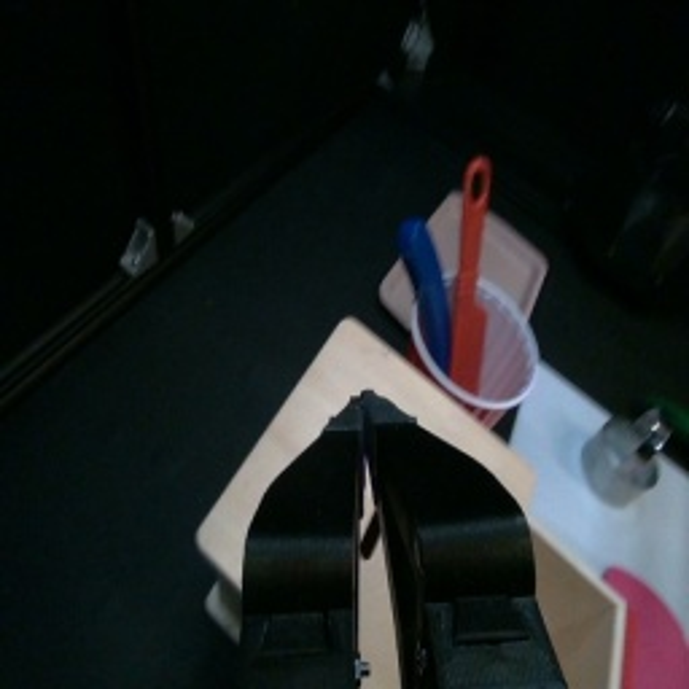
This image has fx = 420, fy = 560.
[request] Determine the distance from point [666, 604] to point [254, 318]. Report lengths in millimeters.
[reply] 442 millimetres
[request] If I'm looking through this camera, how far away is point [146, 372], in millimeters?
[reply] 374 millimetres
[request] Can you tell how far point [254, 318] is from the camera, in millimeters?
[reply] 433 millimetres
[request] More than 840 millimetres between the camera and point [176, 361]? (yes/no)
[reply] No
